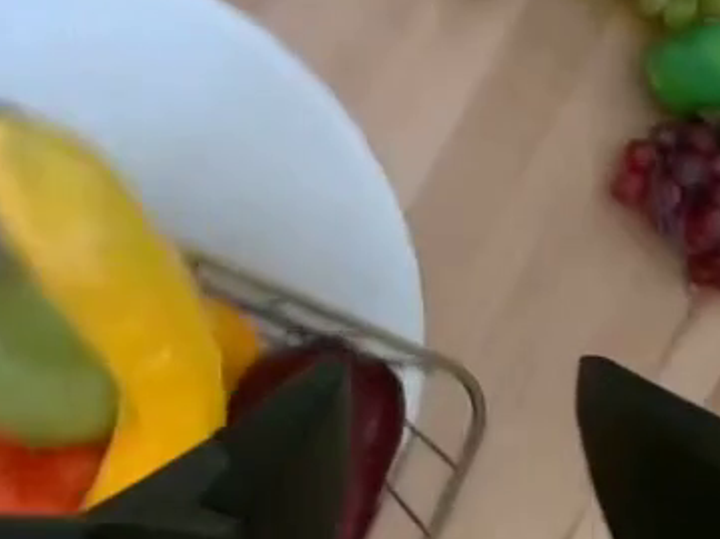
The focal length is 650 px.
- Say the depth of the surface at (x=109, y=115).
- Roughly 30.0 centimeters
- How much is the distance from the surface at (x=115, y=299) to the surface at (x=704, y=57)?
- Roughly 31.3 centimeters
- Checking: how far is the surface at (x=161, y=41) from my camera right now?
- Roughly 30.3 centimeters
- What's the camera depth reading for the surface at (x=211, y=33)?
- Roughly 30.8 centimeters
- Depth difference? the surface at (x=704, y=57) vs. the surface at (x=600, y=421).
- Roughly 23.3 centimeters
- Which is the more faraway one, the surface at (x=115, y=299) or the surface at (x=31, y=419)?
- The surface at (x=31, y=419)
